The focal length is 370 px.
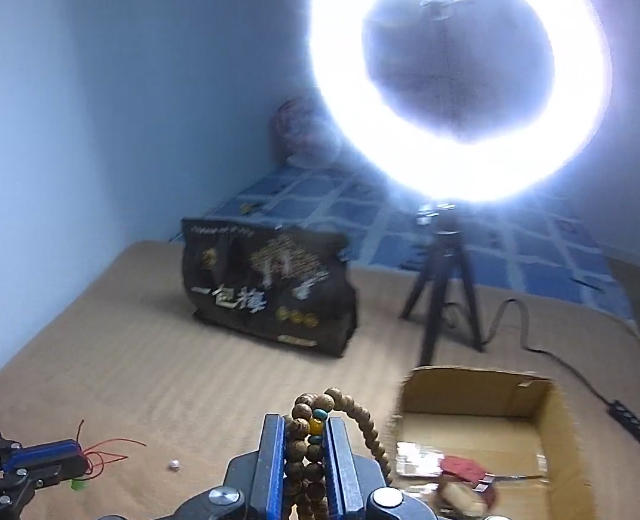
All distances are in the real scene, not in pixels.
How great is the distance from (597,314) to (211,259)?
62.6cm

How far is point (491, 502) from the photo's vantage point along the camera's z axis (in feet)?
0.721

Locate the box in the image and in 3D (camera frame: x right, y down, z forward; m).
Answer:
(563, 451), at (0.235, 0.164, 0.254)

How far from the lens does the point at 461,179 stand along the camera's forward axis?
1.065ft

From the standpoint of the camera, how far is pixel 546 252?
70.9 cm

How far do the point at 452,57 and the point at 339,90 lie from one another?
112 mm

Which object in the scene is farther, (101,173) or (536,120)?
(101,173)

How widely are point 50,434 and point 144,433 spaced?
0.142 meters

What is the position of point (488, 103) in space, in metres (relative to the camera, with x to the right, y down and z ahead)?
(0.146, -0.143, 0.279)

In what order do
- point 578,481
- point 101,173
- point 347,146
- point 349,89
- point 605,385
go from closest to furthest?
point 578,481 → point 349,89 → point 605,385 → point 101,173 → point 347,146

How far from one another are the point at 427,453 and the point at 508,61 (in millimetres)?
364

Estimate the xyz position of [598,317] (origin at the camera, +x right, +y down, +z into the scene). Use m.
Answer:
(0.474, 0.070, 0.488)

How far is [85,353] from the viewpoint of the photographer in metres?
0.454

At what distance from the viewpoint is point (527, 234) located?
2.571 ft

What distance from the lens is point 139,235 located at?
0.744m

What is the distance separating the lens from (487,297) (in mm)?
539

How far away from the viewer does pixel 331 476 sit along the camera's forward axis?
0.260ft

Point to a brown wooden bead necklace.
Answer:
(309, 476)

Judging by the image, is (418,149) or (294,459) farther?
(418,149)
